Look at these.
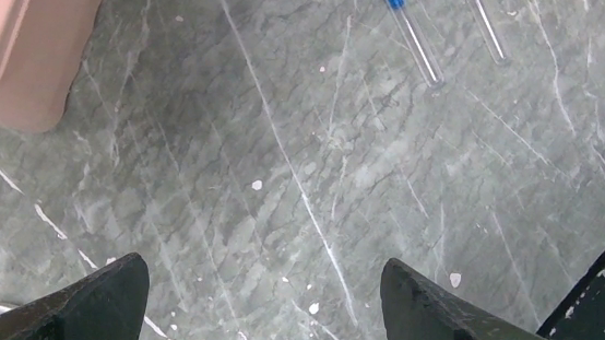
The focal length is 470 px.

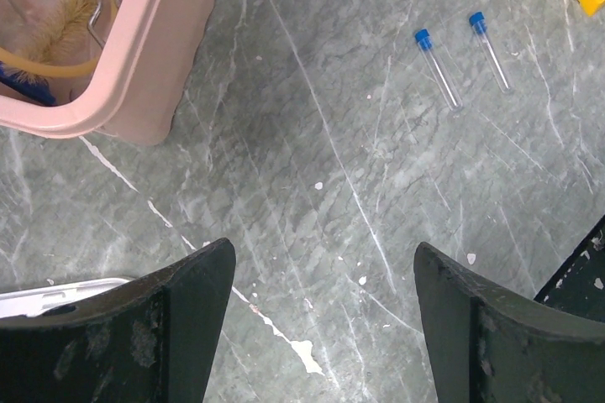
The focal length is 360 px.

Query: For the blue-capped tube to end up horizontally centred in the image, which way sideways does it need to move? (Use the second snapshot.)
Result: left
